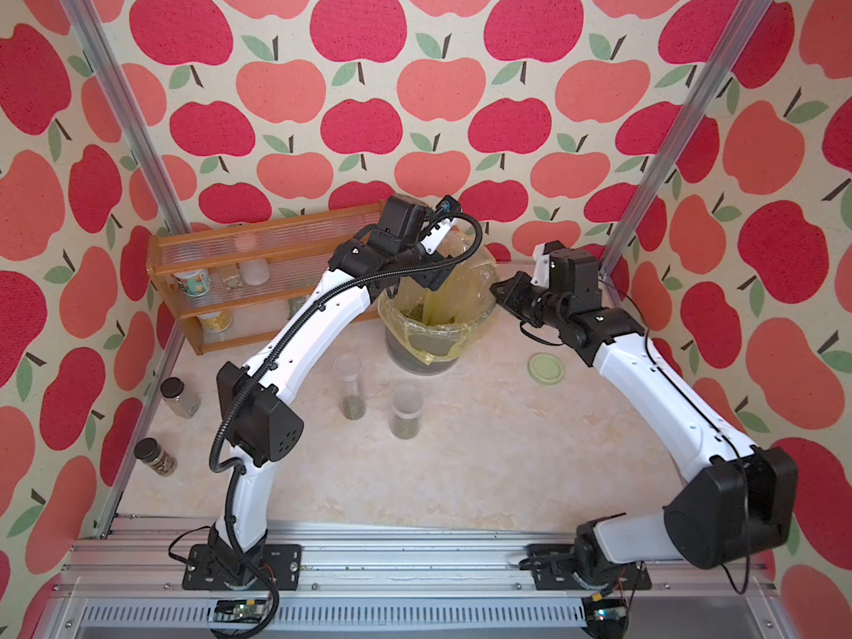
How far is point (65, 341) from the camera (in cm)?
75.4
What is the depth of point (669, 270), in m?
1.00
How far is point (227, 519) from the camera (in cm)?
62.1
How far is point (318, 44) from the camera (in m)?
0.85
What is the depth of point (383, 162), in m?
1.03
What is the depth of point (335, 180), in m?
1.07
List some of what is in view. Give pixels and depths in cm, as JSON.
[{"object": "yellow can on shelf", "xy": [218, 322], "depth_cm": 103.9}, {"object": "aluminium base rail", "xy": [400, 585], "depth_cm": 74.2}, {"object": "white printed cup on shelf", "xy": [195, 283], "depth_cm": 93.0}, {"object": "white bottle on shelf", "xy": [257, 272], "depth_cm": 96.8}, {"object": "short clear jar with beans", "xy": [409, 400], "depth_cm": 83.3}, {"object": "tall clear jar with beans", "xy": [354, 403], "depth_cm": 93.2}]
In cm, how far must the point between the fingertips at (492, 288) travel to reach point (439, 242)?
18.5
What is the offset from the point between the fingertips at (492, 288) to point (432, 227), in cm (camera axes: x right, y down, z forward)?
-13.3, -9.2, -13.9
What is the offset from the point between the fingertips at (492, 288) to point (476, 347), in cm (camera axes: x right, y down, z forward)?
2.3, 13.7, 22.8
